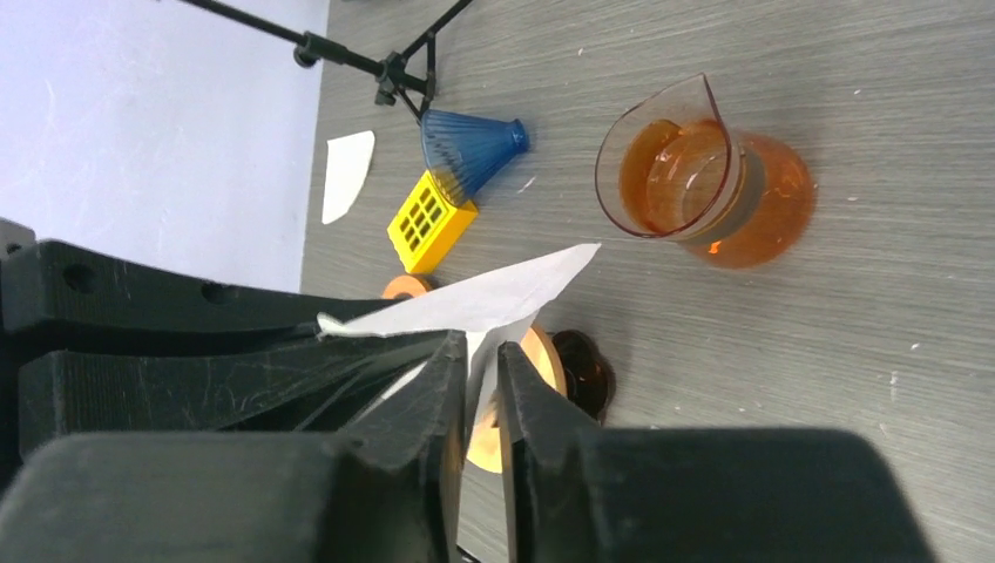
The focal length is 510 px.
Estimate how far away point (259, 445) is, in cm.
3.4
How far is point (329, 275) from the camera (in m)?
0.72
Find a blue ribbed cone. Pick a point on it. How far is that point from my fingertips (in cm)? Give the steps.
Where the fingertips would meet: at (480, 349), depth ≈ 14.9 cm
Blue ribbed cone: at (471, 143), depth ≈ 45.5 cm
Forward = object depth − fingertip depth = 45.5 − 14.9 = 30.6 cm
Right of the fingertips ≈ -1.5 cm
Down from the fingertips ≈ -14.7 cm
Straight-line distance = √(forward² + right² + down²) = √(30.6² + (-1.5)² + (-14.7)²) = 34.0 cm
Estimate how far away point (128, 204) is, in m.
0.67
